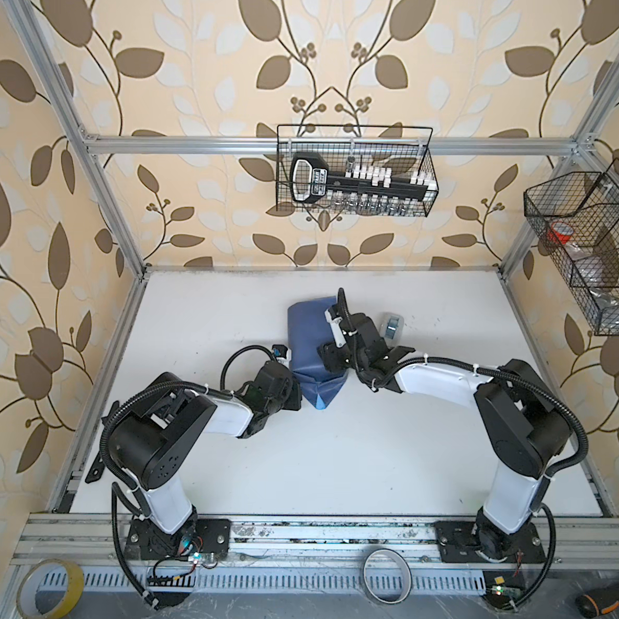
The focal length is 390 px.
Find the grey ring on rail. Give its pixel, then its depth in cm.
(407, 586), 71.2 cm
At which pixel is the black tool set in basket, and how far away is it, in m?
(359, 188), 0.865 m
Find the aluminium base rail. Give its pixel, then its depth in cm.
(40, 540), 77.1 cm
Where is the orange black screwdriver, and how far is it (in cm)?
(593, 603), 66.6 cm
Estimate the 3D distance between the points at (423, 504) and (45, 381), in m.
0.852
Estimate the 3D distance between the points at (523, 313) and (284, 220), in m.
0.779
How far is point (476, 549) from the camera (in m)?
0.740
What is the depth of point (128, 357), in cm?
104.8
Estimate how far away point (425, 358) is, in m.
0.627
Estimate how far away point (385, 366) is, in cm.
68.3
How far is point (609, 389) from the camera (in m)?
0.855
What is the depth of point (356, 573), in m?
0.720
